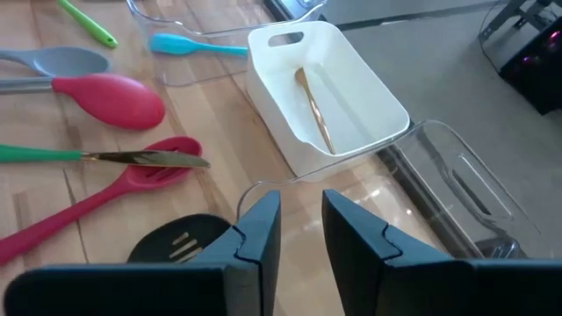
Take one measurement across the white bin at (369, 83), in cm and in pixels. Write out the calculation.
Real span ≈ 15.2 cm
Opposite edges: (263, 120), (363, 61)
Apparent span = √((363 − 263)² + (120 − 61)²) = 116 px
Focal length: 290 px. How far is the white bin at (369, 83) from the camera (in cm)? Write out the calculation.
Distance = focal length × real span / apparent span = 290 × 15.2 / 116 = 38.0 cm
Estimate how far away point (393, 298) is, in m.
0.057
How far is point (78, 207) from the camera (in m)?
0.270
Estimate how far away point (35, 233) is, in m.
0.251
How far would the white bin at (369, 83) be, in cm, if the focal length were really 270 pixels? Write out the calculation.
Distance = focal length × real span / apparent span = 270 × 15.2 / 116 = 35.4 cm
